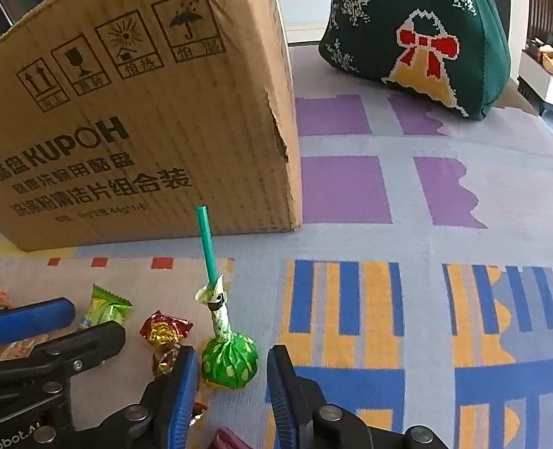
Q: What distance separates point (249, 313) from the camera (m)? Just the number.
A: 0.143
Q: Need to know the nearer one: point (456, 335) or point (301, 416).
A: point (301, 416)
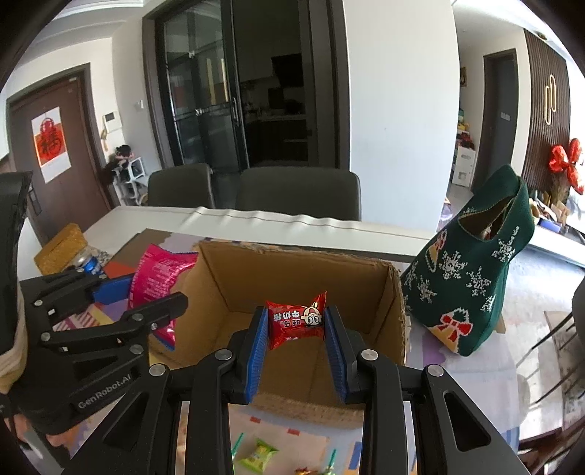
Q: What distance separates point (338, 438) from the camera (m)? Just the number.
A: 0.194
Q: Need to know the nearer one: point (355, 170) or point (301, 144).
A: point (355, 170)
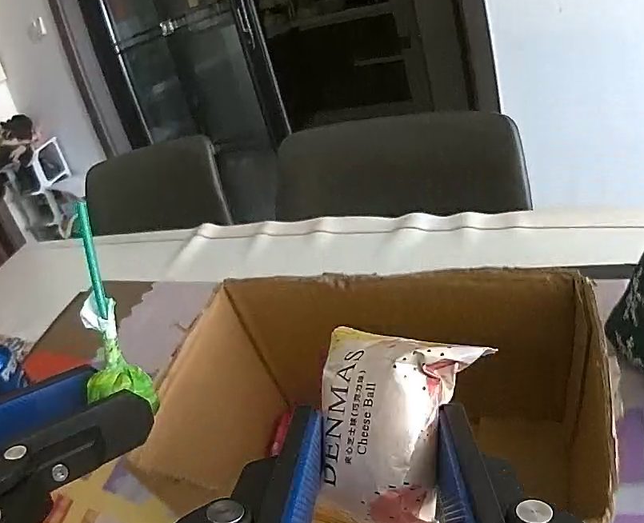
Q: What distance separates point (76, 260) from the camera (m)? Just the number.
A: 0.872
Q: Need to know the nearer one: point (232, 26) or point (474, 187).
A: point (474, 187)
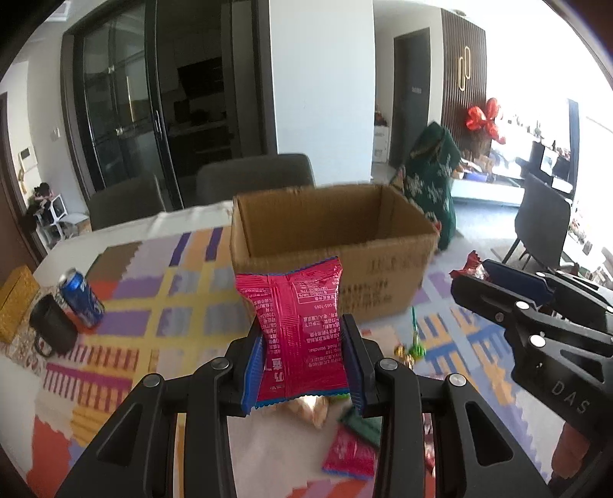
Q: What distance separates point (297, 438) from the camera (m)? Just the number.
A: 0.203
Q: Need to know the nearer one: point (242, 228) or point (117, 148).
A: point (242, 228)
